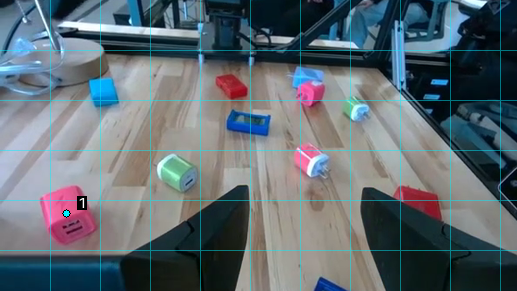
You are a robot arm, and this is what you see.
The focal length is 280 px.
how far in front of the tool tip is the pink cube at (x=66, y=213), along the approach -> 11.9cm.
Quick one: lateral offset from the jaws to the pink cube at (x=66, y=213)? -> 20.1cm to the left.
